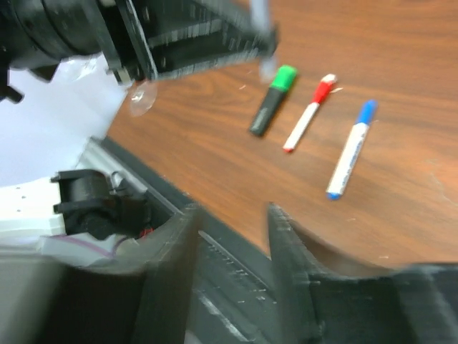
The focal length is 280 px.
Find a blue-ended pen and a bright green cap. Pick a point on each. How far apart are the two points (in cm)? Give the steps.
Blue-ended pen: at (356, 136), depth ~ 32.5 cm
Bright green cap: at (287, 73), depth ~ 39.0 cm
Gap across the image ~ 11.9 cm
Depth gap = 39.0 - 32.5 = 6.5 cm
Distance = sqrt(gap across the image**2 + depth gap**2) = sqrt(11.9**2 + 6.5**2) = 13.6 cm
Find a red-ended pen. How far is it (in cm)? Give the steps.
Pixel: (326, 84)
Edges: (285, 151), (332, 74)
Size in the image = sqrt((332 - 285)**2 + (151 - 74)**2) = 90 px
Actual size ~ 11.4 cm
Depth = focal length * actual size / size in the image = 280 * 11.4 / 90 = 35.5 cm
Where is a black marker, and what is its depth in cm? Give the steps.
Pixel: (279, 89)
Edges: (254, 134), (290, 67)
Size in the image = sqrt((290 - 254)**2 + (134 - 67)**2) = 76 px
Actual size ~ 10.6 cm
Depth = focal length * actual size / size in the image = 280 * 10.6 / 76 = 39.1 cm
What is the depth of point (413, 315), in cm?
3.0
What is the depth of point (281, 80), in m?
0.392
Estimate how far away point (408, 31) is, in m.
0.331
